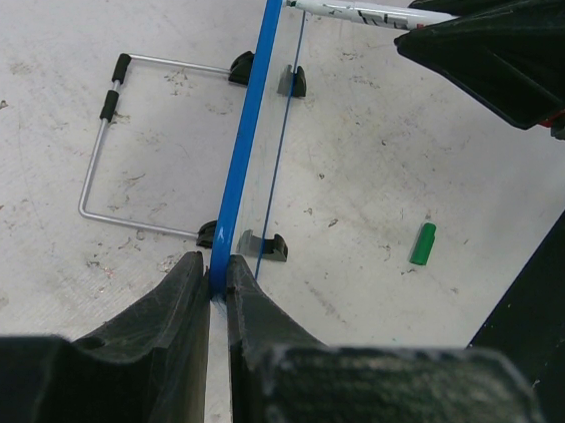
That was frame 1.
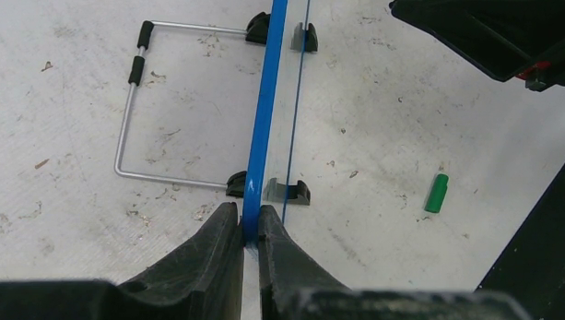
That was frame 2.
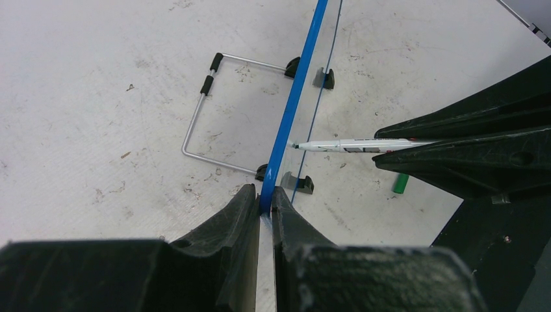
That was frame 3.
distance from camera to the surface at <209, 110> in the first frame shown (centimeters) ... 39.0
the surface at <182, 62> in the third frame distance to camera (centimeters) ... 38.8
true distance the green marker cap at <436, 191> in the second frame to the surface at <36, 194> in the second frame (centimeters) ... 36.1
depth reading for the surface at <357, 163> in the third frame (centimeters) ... 38.9
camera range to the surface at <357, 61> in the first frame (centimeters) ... 45.7
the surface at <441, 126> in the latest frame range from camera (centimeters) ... 18.3
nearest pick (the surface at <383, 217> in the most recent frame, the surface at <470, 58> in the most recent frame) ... surface at <383, 217> in the most recent frame
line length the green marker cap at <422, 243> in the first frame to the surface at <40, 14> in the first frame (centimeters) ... 40.5
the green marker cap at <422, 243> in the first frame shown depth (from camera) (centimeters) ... 40.6
